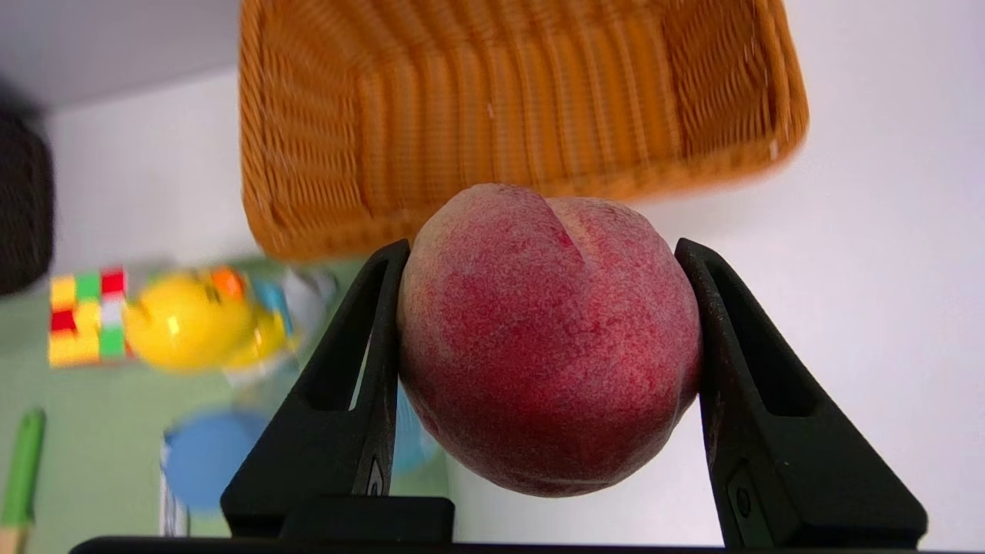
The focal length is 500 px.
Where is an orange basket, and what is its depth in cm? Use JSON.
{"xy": [617, 98], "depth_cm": 33.0}
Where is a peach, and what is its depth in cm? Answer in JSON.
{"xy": [549, 306], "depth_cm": 9.2}
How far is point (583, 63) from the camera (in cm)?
33.9
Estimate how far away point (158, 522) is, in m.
0.330
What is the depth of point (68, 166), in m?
0.415
